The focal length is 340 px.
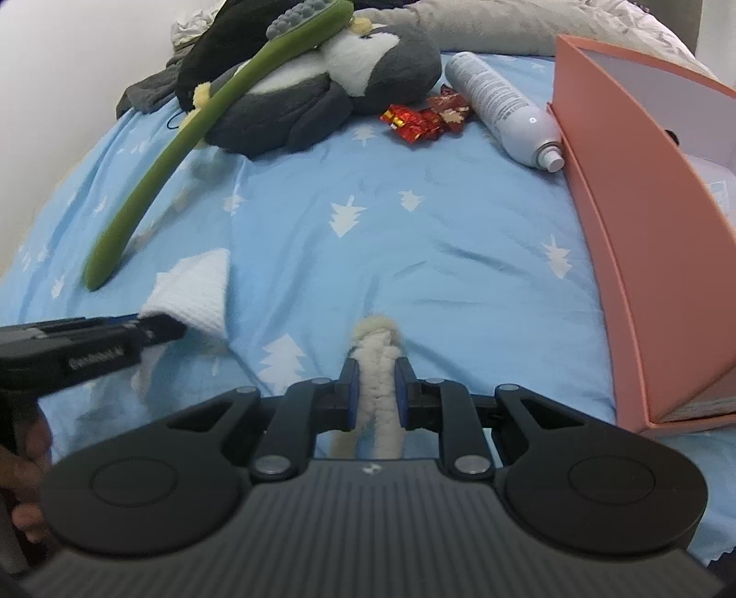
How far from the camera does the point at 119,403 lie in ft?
0.655

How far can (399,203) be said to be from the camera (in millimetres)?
280

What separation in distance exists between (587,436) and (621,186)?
0.177 m

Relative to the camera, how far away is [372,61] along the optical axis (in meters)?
0.312

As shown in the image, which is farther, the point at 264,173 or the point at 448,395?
the point at 264,173

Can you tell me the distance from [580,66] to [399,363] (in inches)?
10.80

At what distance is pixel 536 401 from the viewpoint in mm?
80

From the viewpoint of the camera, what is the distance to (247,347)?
206 millimetres

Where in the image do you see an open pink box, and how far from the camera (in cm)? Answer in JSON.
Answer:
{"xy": [644, 257], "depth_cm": 13.9}

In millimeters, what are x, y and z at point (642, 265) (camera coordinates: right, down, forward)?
(144, -11, 141)

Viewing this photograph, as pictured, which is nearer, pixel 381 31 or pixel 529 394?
pixel 529 394

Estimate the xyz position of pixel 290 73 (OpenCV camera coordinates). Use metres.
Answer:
(-0.093, -0.234, 0.318)

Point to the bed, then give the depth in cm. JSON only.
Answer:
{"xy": [437, 257], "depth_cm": 23.9}

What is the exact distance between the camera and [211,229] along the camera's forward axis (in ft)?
0.989

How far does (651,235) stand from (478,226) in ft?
0.451

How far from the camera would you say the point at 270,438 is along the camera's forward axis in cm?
6.5

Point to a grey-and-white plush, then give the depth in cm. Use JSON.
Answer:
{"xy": [331, 87], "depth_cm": 33.1}

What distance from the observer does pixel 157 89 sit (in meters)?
0.668

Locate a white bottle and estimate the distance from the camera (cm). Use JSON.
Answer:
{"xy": [501, 110], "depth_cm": 28.5}

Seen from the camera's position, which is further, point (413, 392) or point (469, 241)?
point (469, 241)

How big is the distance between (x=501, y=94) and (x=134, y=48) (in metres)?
1.830
